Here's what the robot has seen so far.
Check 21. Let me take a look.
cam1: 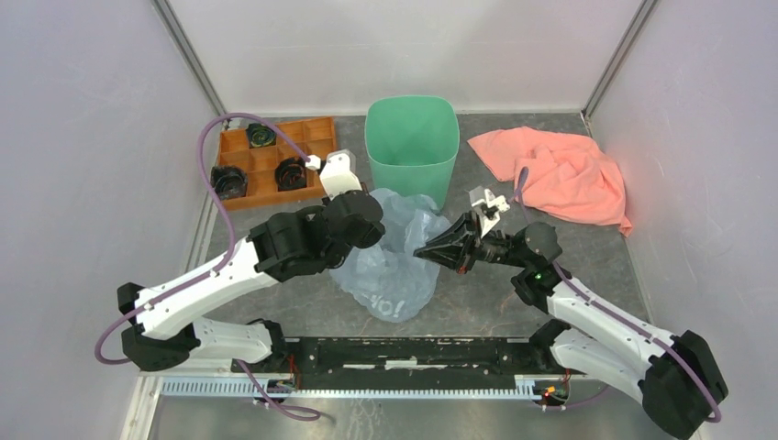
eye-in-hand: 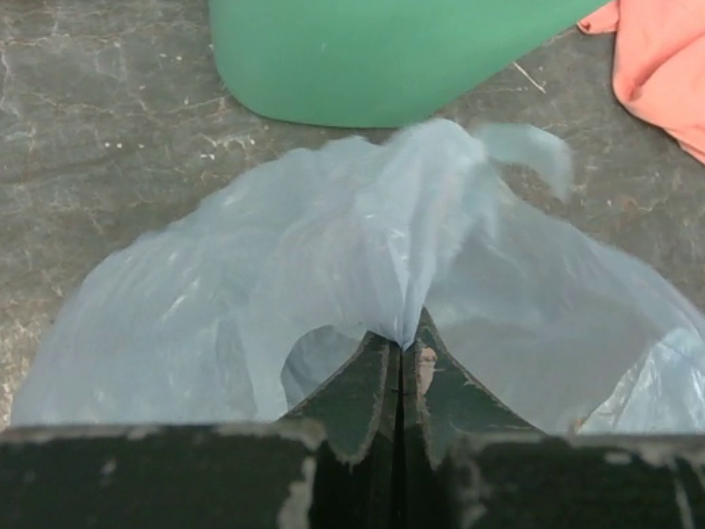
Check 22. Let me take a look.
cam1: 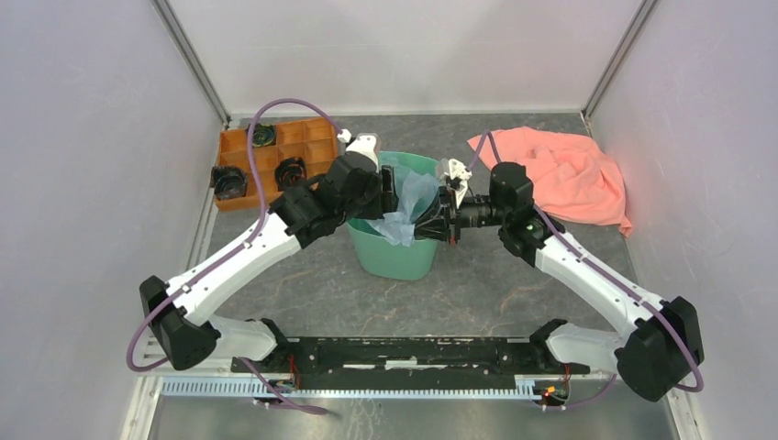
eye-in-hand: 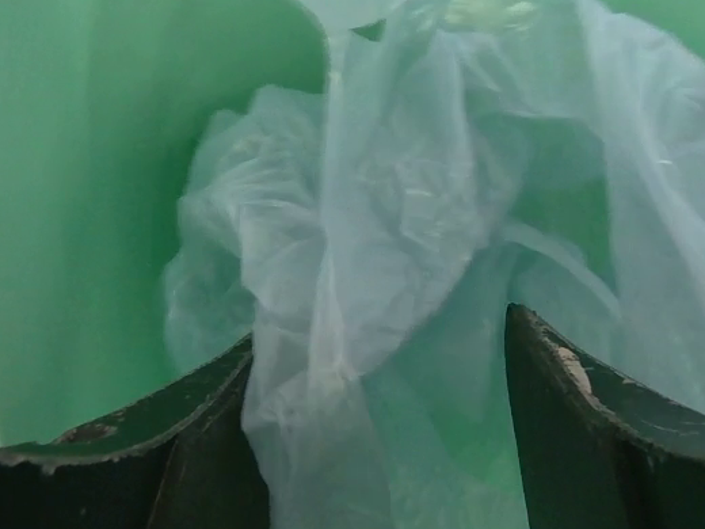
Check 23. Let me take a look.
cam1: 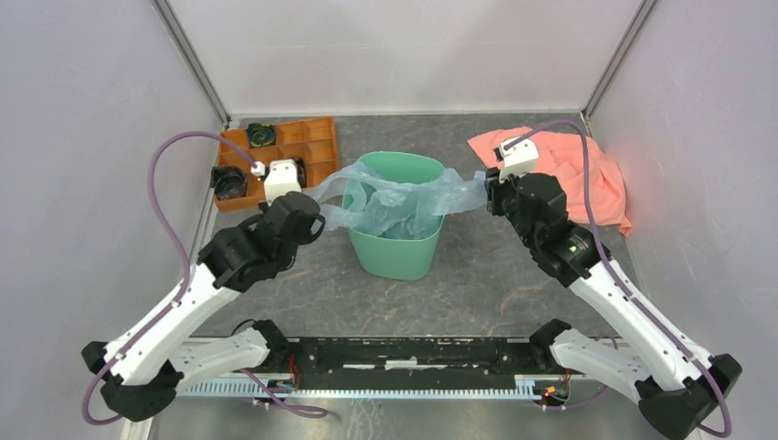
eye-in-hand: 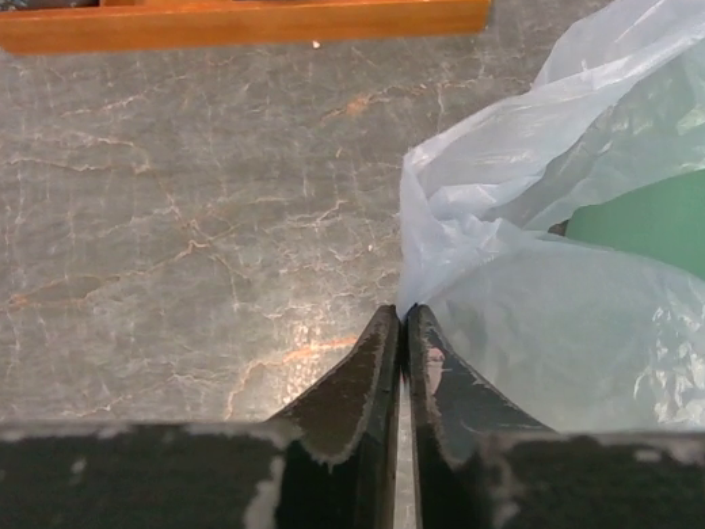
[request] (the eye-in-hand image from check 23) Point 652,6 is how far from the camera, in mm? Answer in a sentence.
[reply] From where the picture was taken, point 652,6 is about 159 millimeters away.
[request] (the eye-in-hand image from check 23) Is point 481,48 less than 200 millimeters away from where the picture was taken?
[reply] nope
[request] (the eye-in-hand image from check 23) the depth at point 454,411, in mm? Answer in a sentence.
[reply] Seen from the camera, point 454,411 lies at a depth of 82 millimeters.
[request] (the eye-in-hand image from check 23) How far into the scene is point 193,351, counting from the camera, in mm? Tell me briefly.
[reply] The distance from the camera to point 193,351 is 411 millimeters.
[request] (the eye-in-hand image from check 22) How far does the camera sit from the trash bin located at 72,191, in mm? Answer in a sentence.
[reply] The distance between the camera and the trash bin located at 72,191 comes out to 138 millimeters.
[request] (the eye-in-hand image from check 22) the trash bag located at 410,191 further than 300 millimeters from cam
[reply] nope
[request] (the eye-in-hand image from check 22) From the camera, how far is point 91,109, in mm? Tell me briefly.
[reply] The distance from the camera to point 91,109 is 141 millimeters.
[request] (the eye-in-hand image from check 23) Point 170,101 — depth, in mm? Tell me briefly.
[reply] Point 170,101 is at a depth of 434 millimeters.
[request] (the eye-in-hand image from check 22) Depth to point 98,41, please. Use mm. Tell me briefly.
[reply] From the lens, point 98,41 is about 138 millimeters away.
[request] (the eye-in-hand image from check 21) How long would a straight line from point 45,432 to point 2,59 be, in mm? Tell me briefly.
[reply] Going straight from point 45,432 to point 2,59 covers 441 millimeters.
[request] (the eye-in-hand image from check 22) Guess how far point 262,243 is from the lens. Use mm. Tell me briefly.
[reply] The distance between the lens and point 262,243 is 132 millimeters.
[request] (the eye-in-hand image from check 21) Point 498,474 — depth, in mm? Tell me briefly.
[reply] Point 498,474 lies at roughly 31 millimeters from the camera.
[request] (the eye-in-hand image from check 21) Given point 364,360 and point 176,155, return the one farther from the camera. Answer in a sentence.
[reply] Of point 364,360 and point 176,155, the one sitting further away is point 176,155.
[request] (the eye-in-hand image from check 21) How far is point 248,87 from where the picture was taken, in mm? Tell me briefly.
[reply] The picture puts point 248,87 at a depth of 395 millimeters.
